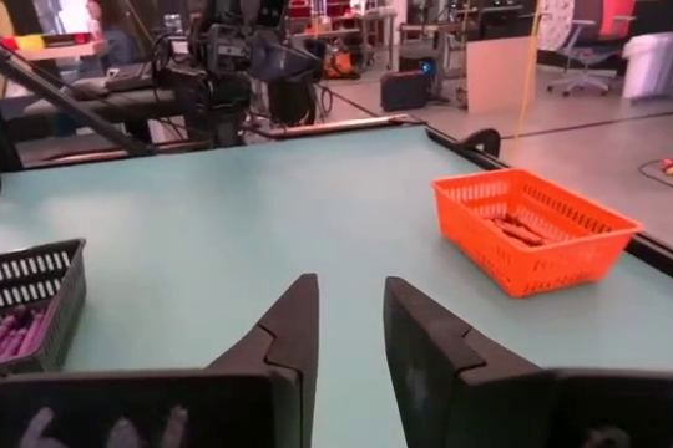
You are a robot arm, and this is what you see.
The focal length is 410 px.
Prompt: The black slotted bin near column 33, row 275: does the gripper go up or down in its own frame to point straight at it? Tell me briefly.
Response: Move down.

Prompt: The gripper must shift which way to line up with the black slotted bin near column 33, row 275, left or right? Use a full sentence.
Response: In the photo, the black slotted bin near column 33, row 275 is found to the left of the gripper.

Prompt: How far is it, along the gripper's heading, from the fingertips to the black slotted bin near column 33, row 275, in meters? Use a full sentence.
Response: Measured along the approach axis, the fingertips are short of the black slotted bin near column 33, row 275 by 0.231 m.

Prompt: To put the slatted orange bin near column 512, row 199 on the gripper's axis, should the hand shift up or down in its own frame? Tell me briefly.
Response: The gripper should go down.

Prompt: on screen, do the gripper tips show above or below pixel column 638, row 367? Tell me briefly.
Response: In the photo, the gripper tips are above pixel column 638, row 367.

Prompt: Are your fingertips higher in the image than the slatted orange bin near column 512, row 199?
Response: No.

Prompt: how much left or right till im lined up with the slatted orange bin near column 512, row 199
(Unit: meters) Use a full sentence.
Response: The off-center distance of the slatted orange bin near column 512, row 199 from the gripper centerline is 0.204 m to the right.

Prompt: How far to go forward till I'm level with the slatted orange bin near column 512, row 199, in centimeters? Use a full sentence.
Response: Projected onto the approach axis, the distance from the fingertips to the slatted orange bin near column 512, row 199 comes to 32.7 cm.

